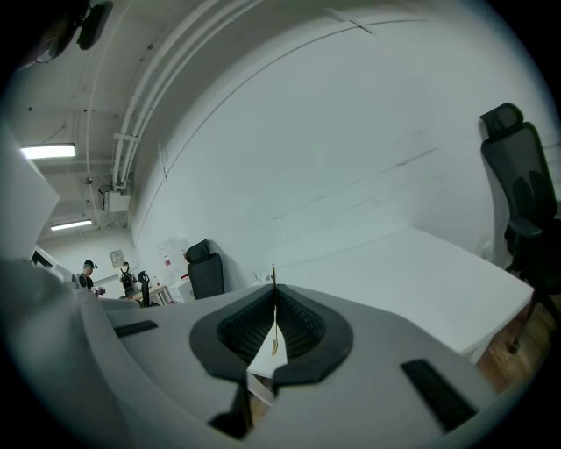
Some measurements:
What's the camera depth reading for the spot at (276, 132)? 0.719 m
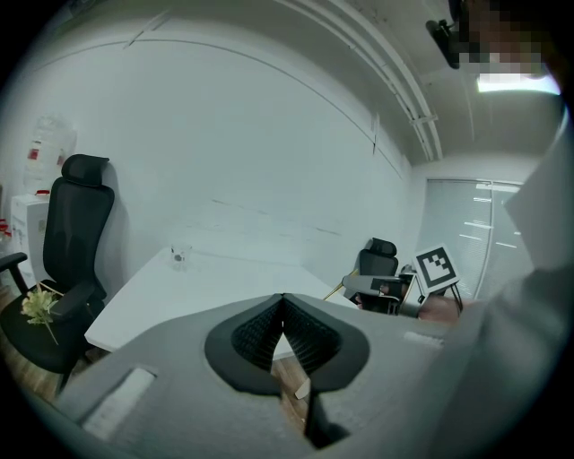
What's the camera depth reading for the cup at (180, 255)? 0.475 m
